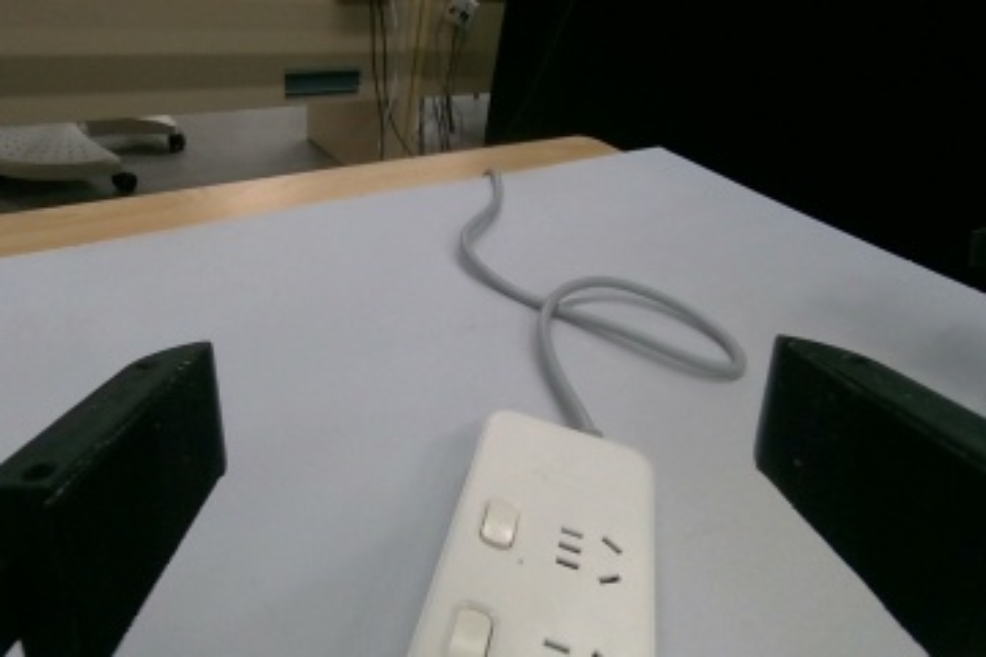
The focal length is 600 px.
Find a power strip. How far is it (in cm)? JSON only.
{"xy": [546, 548], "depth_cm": 20.2}
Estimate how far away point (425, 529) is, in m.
0.23
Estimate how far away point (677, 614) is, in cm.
22.0
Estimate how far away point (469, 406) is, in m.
0.29
